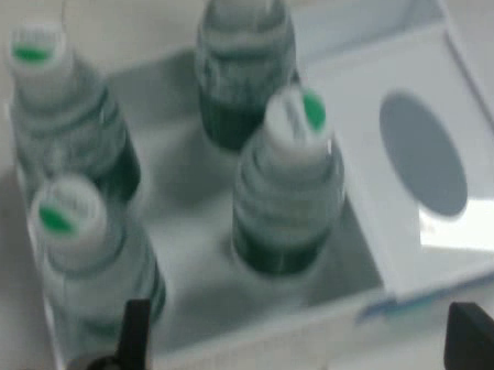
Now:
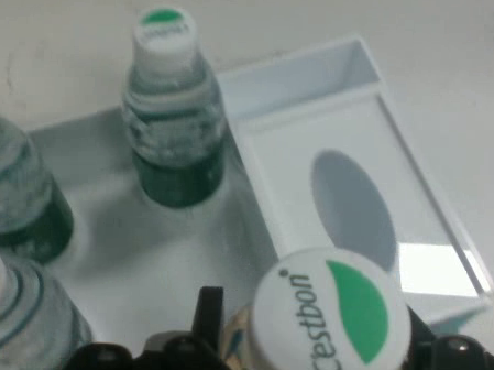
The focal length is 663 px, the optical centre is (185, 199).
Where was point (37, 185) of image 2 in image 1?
[116, 129]
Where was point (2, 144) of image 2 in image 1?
[85, 89]
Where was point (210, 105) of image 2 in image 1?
[286, 44]
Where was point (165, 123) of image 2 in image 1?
[242, 65]
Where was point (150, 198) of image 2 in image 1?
[214, 143]
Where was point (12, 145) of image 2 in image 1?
[94, 88]
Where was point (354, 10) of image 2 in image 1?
out of view
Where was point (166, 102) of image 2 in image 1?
[245, 43]
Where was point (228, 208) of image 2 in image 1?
hidden
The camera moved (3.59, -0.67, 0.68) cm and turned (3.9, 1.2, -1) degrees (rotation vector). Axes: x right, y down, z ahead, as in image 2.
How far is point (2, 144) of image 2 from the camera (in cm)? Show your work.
Same point in image 1: (85, 89)
Lens distortion: small
Without the rotation = (85, 89) rotated by (-3.9, -1.2, 1) degrees = (73, 133)
Disparity in x = 73 − 2 = 71 px
Pixels from centre = 73 − 185 = -112 px
Depth = (focal length × move right − pixels from centre × move ahead) / disparity = (663 × 3.59 − (-112) × 0.68) / 71 = (2380.17 − (-76.16)) / 71 = 2456.33 / 71 = 34.6 cm
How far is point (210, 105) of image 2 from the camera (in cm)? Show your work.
Same point in image 1: (286, 44)
Lens distortion: small
Without the rotation = (286, 44) rotated by (-3.9, -1.2, 1) degrees = (273, 93)
Disparity in x = 273 − 210 = 63 px
Pixels from centre = 273 − 185 = 88 px
Depth = (focal length × move right − pixels from centre × move ahead) / disparity = (663 × 3.59 − 88 × 0.68) / 63 = (2380.17 − 59.84) / 63 = 2320.33 / 63 = 36.8 cm
